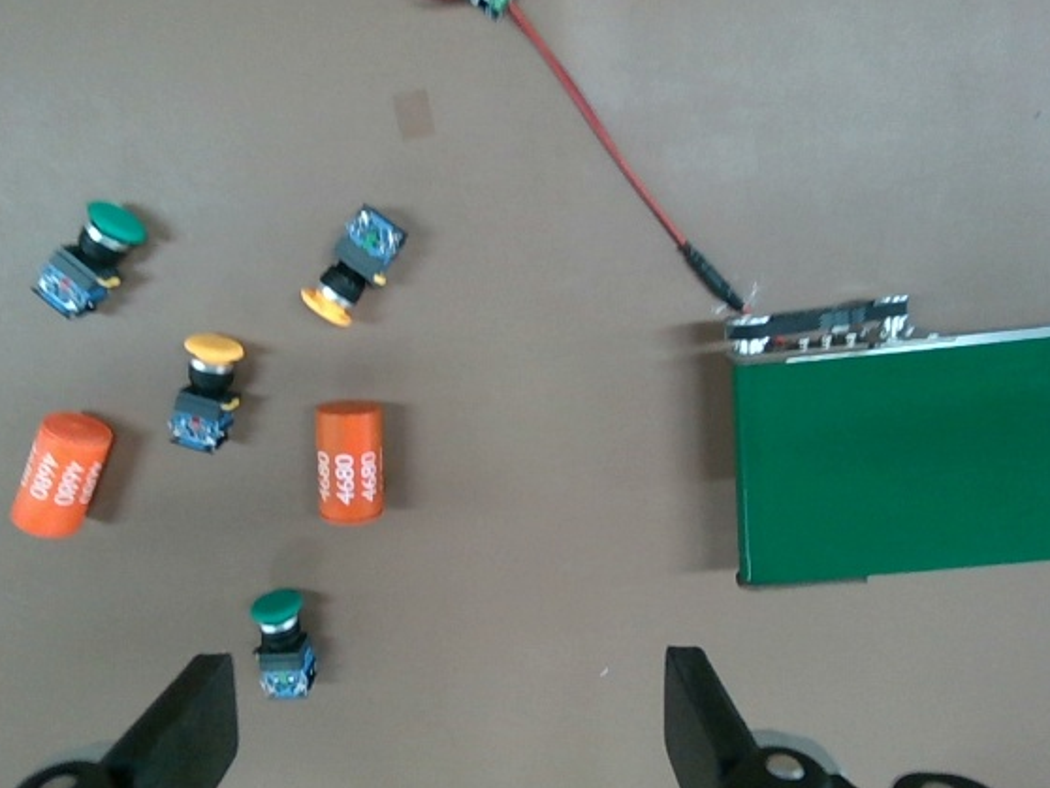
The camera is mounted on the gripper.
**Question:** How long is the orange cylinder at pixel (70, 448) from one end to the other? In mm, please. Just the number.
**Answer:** 90

